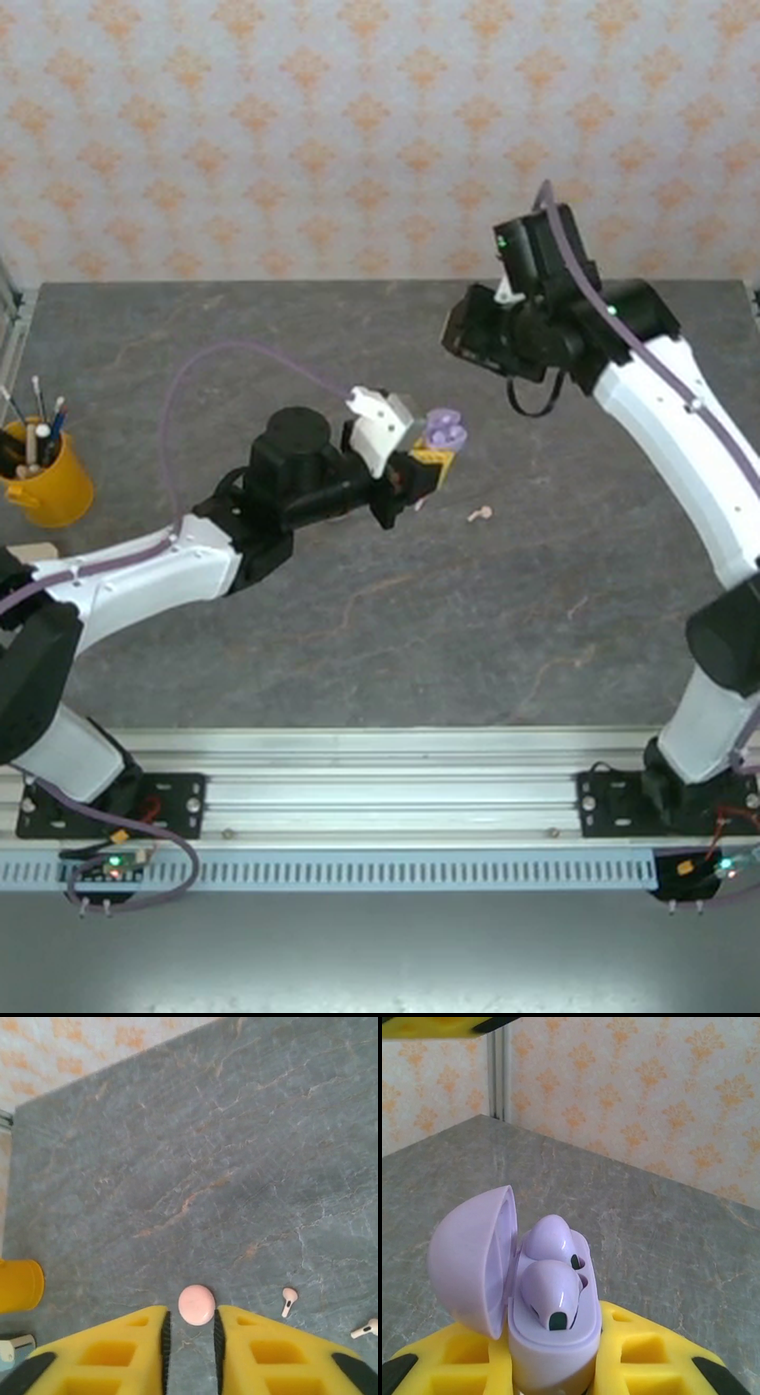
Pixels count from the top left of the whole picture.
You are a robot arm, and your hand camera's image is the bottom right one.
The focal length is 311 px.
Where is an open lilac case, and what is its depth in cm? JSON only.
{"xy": [470, 1261], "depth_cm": 5.8}
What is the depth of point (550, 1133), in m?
0.740
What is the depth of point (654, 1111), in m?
0.591
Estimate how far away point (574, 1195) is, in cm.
51.1
